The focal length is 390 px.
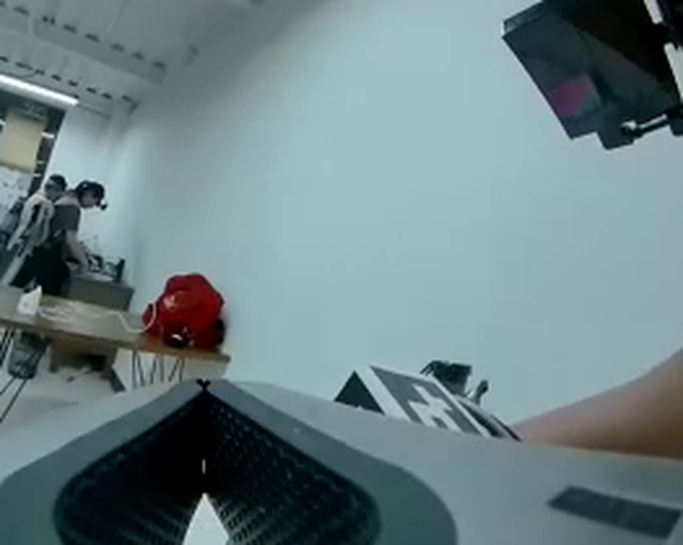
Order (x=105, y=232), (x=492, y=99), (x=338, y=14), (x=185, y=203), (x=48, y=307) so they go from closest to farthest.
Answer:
(x=492, y=99) < (x=48, y=307) < (x=338, y=14) < (x=185, y=203) < (x=105, y=232)

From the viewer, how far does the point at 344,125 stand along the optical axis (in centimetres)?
143.7

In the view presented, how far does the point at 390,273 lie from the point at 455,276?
20.3 centimetres

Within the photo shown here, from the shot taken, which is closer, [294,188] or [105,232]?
[294,188]

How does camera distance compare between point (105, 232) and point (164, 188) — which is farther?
point (105, 232)

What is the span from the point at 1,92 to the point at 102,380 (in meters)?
3.49

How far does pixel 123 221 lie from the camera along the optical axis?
3270mm

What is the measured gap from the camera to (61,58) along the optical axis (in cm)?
306.6

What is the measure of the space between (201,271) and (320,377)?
39.90 inches

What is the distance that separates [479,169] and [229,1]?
2.16 metres

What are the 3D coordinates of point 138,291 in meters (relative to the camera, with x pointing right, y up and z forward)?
(-1.411, -0.181, 2.570)

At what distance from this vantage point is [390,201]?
1236 mm

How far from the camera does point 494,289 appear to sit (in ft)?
3.21

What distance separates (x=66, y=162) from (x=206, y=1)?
268.7cm

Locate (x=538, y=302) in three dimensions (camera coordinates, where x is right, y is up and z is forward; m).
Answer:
(0.435, -0.073, 0.903)

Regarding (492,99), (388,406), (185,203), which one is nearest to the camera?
(388,406)

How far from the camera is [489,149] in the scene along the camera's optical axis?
103.6 cm

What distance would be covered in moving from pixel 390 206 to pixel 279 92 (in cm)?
99.3

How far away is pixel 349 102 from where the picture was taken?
1.44 meters

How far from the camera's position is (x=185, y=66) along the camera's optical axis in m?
3.02

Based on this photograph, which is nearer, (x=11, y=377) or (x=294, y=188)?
(x=294, y=188)

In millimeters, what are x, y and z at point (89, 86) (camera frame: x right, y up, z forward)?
(-2856, 2163, 3601)

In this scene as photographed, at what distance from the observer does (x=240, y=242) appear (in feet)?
5.83
